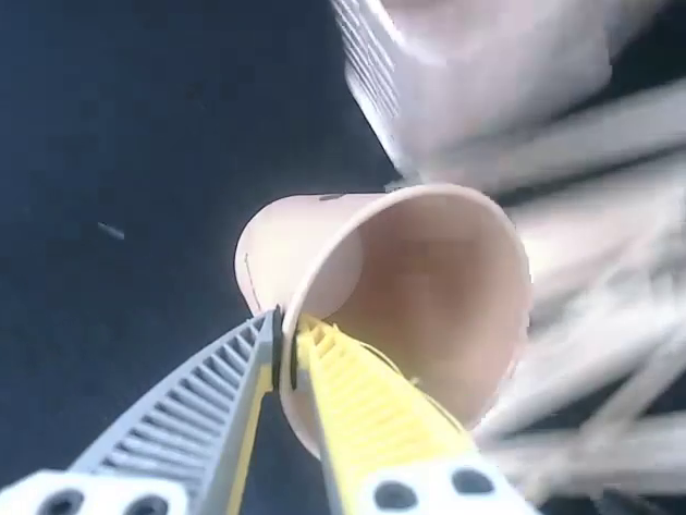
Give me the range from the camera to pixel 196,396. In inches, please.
Approx. 3.7 inches
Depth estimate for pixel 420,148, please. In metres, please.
Approx. 0.303 metres
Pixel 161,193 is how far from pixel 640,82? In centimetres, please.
Approx. 31.8 centimetres
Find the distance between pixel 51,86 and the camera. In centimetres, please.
Approx. 37.4 centimetres
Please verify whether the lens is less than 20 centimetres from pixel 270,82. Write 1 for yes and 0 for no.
0
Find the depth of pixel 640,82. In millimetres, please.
Approx. 304 millimetres
